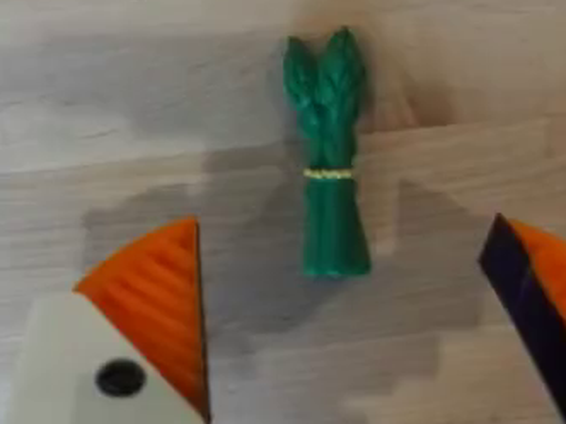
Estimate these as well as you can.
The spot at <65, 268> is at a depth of 24.0cm.
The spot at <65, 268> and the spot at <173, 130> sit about 7.0cm from each other.
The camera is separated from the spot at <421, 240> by 27.8cm.
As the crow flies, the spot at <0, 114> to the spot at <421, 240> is 17.9cm.
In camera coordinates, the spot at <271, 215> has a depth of 25.7cm.
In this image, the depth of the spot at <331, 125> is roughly 23.7cm.
